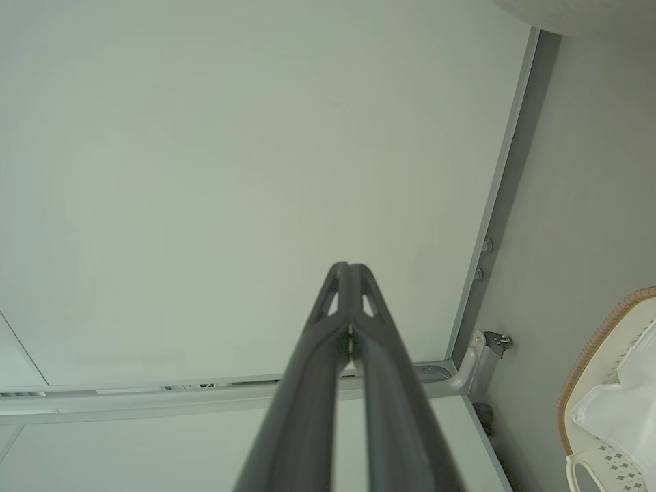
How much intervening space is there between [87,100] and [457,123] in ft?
2.260

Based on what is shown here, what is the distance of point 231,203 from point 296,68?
0.293 metres

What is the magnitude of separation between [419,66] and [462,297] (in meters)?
0.585

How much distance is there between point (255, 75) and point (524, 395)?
2.913 feet

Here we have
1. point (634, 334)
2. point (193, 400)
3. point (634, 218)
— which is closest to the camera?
point (634, 334)

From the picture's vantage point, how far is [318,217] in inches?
29.33

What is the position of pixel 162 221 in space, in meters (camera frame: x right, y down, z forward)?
(-0.350, -0.051, 0.717)

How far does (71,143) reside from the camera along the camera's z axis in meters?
0.625

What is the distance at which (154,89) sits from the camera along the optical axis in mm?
595

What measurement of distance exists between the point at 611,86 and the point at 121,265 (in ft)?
3.276

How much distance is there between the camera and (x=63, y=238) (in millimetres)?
717

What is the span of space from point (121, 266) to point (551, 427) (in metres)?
0.986

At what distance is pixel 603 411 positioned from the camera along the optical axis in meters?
0.423

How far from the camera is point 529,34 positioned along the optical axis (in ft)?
1.908

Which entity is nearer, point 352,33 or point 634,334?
point 634,334

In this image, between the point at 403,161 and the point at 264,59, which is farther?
the point at 403,161

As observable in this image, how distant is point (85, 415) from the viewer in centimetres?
82.9

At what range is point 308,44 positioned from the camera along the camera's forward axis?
57.9 cm

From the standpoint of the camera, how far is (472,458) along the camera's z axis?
748 millimetres

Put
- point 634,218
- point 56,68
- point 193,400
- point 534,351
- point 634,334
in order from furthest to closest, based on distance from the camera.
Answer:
point 193,400
point 534,351
point 56,68
point 634,218
point 634,334

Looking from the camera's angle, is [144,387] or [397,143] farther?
[144,387]

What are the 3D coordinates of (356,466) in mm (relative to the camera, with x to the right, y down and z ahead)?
(62, 484, 731)

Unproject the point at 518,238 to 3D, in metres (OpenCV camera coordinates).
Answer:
(0.443, -0.018, 0.763)
